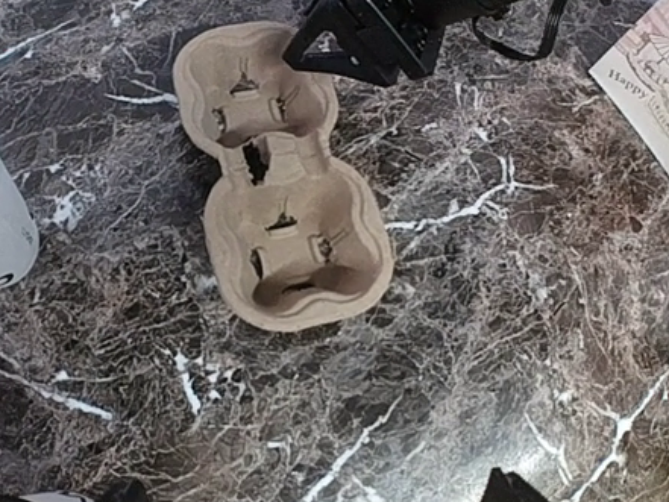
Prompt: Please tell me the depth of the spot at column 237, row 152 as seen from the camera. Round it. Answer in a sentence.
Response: The camera sees the spot at column 237, row 152 at a depth of 32 cm.

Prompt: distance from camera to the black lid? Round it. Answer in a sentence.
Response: I'd need a view that shows the black lid, and this one doesn't.

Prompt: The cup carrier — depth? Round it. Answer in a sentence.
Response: Relative to the camera, the cup carrier sits at a depth of 33 cm.

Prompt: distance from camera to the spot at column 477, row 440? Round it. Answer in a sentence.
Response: Along the camera's viewing axis, the spot at column 477, row 440 is 34 cm out.

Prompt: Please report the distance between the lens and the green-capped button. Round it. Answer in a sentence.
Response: No green-capped button in view, so I can't say.

